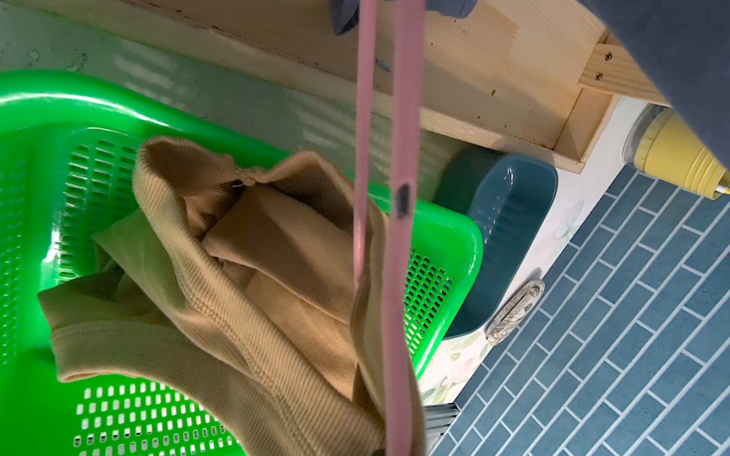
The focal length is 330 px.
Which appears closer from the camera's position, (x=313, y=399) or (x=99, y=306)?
(x=313, y=399)

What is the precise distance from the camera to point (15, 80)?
0.143m

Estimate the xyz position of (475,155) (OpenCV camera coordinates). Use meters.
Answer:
(0.122, -0.072, 0.364)

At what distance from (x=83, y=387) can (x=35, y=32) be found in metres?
0.234

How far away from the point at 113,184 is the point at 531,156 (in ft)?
1.255

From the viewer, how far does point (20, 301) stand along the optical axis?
0.237 m

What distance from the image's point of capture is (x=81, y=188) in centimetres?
23.8

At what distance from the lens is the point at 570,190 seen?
0.581 metres

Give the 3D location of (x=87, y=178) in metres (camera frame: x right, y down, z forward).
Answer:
(-0.177, -0.028, 0.238)

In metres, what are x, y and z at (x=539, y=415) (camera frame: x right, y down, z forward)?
(0.390, 0.391, 0.674)

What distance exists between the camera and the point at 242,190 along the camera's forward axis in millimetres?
204

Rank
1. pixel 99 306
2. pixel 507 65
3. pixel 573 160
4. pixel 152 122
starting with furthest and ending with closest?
1. pixel 573 160
2. pixel 507 65
3. pixel 99 306
4. pixel 152 122

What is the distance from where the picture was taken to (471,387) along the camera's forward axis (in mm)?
796

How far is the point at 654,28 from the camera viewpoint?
0.102m

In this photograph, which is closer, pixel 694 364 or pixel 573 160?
pixel 573 160

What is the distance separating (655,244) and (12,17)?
0.883 m

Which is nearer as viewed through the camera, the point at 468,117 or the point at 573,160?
the point at 468,117

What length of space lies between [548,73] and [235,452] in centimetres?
50.5

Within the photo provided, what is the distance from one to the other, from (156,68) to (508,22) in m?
0.310

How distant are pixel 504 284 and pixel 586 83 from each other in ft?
0.888

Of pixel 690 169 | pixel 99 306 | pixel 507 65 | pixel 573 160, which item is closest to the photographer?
pixel 99 306

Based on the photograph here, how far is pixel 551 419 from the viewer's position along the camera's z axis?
0.655m

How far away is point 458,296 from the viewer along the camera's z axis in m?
0.356
